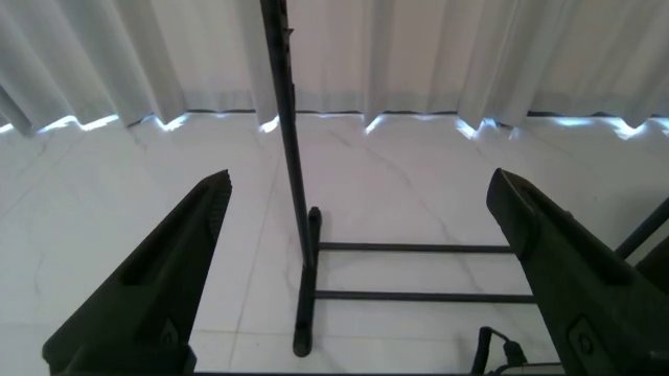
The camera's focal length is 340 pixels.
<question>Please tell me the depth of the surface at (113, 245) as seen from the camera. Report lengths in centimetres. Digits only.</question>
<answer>92.3</answer>
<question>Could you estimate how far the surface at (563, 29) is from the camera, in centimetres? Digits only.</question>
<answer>103.0</answer>
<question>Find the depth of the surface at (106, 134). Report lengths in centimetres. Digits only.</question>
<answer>129.6</answer>
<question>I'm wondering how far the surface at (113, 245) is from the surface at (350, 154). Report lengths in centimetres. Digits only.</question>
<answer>77.6</answer>
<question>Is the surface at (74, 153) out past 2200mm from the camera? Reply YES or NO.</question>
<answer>NO</answer>
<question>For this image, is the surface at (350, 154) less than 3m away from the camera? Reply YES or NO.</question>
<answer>YES</answer>
